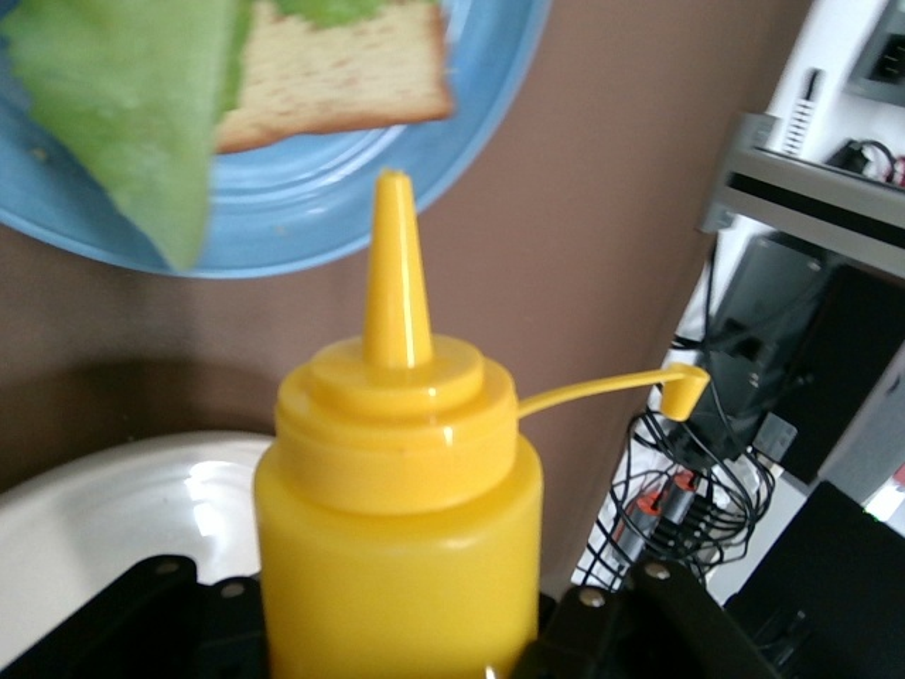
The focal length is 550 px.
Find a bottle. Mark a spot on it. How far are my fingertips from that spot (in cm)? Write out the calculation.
Where the fingertips would meet: pixel (420, 541), depth ~ 16.4 cm
Bottle: pixel (399, 526), depth ~ 7.9 cm
Ahead = object depth - fingertip depth = 7.9 - 16.4 = -8.5 cm
Right of the fingertips ~ 0.3 cm
Down from the fingertips ~ -3.3 cm
Straight-line distance = sqrt(ahead**2 + right**2 + down**2) = sqrt((-8.5)**2 + 0.3**2 + (-3.3)**2) = 9.1 cm
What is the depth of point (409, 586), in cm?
7.8
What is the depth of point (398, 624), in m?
0.079
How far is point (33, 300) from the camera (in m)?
0.166
